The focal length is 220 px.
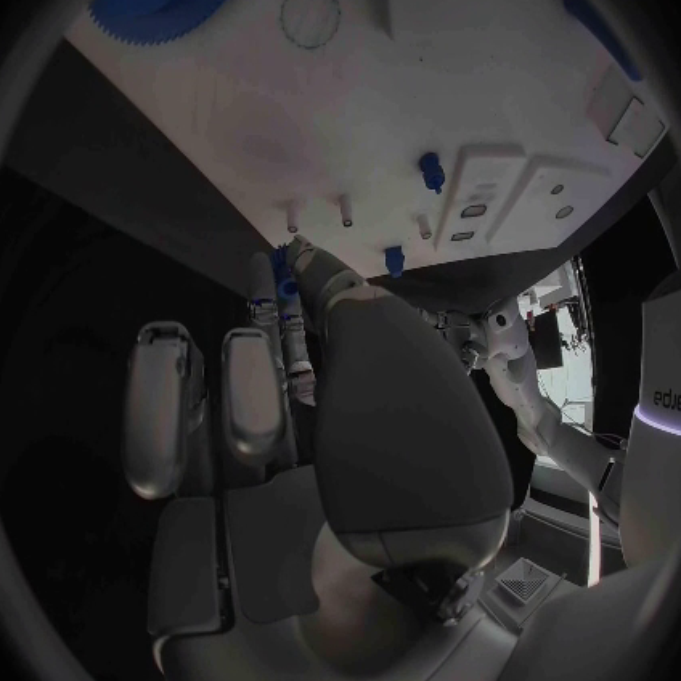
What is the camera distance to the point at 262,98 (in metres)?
0.073

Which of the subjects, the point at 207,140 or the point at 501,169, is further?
the point at 501,169

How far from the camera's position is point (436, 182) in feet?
0.383

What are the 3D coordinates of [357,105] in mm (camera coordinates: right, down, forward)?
(9, -96, 84)

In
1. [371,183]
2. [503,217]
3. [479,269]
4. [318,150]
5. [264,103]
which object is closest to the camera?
[264,103]

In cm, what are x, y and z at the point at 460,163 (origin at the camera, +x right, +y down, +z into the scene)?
(8.2, -9.6, 11.4)

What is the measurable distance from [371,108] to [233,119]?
71 millimetres

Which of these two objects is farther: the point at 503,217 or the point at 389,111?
the point at 503,217

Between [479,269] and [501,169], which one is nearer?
[501,169]

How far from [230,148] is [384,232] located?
0.146m

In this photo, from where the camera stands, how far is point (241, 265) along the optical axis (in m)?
0.222

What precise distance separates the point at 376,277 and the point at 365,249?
7.7cm

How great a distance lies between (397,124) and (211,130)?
102 mm

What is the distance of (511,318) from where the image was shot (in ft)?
0.977

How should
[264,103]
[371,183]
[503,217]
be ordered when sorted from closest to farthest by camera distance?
[264,103]
[371,183]
[503,217]

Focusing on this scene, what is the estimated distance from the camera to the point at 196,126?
73mm

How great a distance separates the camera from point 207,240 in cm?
16.7

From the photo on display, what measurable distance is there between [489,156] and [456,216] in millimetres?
59

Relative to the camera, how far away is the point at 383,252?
0.232 meters

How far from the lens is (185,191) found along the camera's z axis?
0.112m

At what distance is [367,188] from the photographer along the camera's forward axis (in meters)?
0.141

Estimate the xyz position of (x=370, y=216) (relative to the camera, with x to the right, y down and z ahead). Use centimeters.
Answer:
(2.6, -8.5, 17.1)

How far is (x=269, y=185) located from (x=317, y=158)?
0.119 feet
